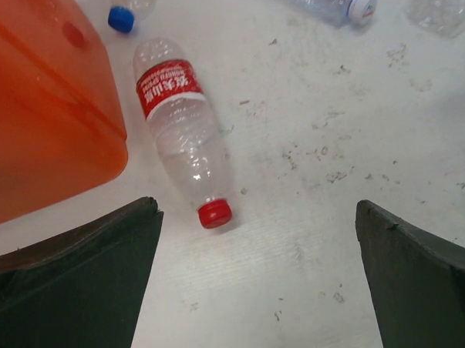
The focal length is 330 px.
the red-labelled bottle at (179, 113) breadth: 7 cm
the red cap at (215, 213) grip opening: 3 cm
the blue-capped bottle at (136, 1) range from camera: 45 cm
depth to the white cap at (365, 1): 38 cm
